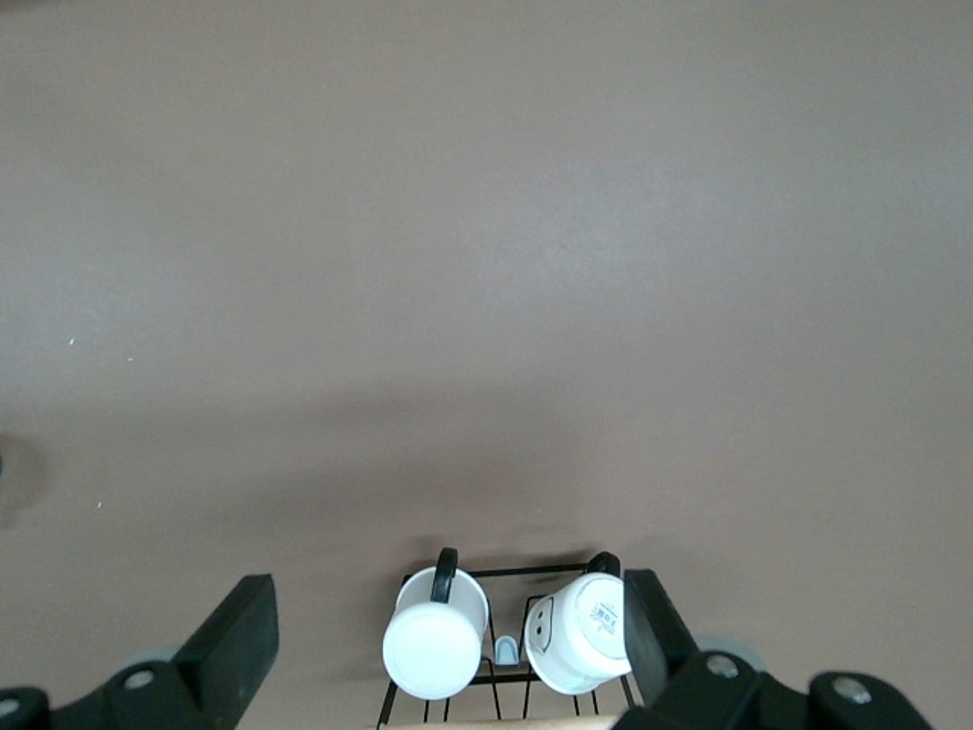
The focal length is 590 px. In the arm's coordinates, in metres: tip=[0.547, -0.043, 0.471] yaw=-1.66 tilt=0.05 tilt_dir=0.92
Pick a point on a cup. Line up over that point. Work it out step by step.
Cup: pixel (437, 627)
Going straight down, the gripper lands at: (493, 382)
Gap right in the image ≈ -0.047 m
Gap up in the image ≈ -0.195 m
Image right, in the arm's axes = (cos(yaw), sin(yaw)) = (cos(-1.66), sin(-1.66)) = (-0.089, -0.996)
Image up, in the arm's axes = (-sin(yaw), cos(yaw)) = (0.996, -0.089)
Move = gap right × image right + gap up × image up = -0.047 × (-0.089, -0.996) + (-0.195) × (0.996, -0.089) = (-0.190, 0.064) m
Target = tip + move = (0.547, -0.043) + (-0.190, 0.064) = (0.357, 0.021) m
Length of the move = √((-0.190)² + 0.064²) = 0.200 m
Already lined up (within 0.02 m)? 0.200 ≥ 0.02, so no
